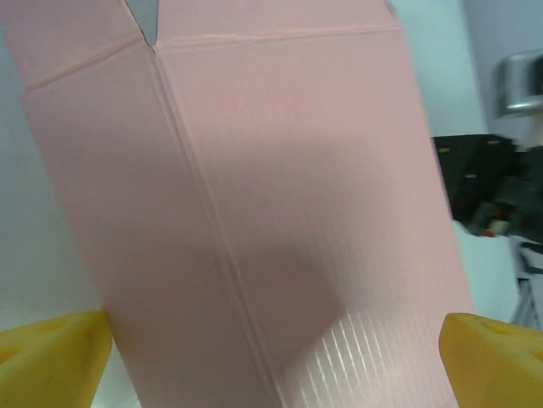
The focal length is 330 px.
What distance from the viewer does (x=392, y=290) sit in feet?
0.379

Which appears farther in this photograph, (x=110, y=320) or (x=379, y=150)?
(x=379, y=150)

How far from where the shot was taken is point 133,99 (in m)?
0.073

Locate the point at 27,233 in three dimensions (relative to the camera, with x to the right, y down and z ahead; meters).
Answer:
(-0.081, 0.010, 0.110)

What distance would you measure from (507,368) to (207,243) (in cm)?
6.7

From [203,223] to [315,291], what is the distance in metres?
0.038

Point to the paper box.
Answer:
(297, 170)

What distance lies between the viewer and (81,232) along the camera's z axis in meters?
0.090

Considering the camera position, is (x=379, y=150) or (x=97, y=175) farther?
(x=379, y=150)

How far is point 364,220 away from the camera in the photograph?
0.358 feet

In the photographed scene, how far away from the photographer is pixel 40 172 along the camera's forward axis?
115 mm

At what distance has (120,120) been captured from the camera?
0.250ft

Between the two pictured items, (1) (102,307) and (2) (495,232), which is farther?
(2) (495,232)

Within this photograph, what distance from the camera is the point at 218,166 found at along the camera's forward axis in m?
0.076

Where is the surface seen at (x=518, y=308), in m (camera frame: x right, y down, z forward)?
(0.416, 0.173, 0.547)

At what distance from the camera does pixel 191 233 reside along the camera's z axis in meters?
0.076

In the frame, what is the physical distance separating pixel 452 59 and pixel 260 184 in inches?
19.58

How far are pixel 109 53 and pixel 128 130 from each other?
0.017 m
